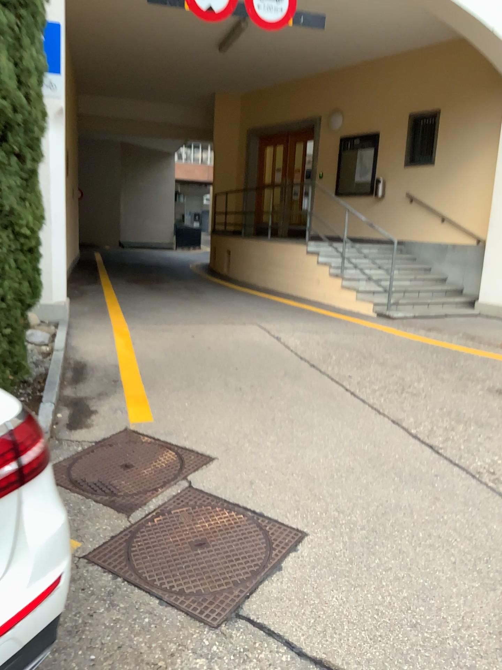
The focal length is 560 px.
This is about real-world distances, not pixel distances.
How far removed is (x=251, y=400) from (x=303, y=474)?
3.62 ft

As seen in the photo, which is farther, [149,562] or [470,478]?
[470,478]

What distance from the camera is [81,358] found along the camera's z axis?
4.67m

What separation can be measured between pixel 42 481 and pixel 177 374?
3.16 m

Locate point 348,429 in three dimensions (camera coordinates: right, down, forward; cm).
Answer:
(65, 68, 373)

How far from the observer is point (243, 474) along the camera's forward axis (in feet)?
10.1

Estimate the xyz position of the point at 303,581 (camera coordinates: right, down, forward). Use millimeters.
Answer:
(213, 1010, 2227)

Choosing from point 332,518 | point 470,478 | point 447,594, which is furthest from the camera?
point 470,478

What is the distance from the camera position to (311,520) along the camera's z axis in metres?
2.64

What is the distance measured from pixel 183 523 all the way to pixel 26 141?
85.2 inches

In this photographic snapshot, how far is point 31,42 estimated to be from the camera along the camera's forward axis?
9.45ft

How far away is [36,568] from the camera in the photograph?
135 centimetres

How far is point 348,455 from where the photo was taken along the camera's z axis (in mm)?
3348

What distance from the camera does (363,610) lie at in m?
2.08

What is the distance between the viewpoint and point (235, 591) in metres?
2.14

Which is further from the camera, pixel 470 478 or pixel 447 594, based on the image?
pixel 470 478

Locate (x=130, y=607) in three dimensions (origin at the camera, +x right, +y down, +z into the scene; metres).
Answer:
(-0.44, 1.03, 2.07)

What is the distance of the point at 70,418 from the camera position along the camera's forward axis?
3.65m

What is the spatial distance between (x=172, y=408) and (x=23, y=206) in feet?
5.36

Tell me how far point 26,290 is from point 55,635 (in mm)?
2017

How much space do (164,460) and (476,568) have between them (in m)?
1.66

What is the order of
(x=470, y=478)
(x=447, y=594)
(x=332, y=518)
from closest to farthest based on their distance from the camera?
1. (x=447, y=594)
2. (x=332, y=518)
3. (x=470, y=478)
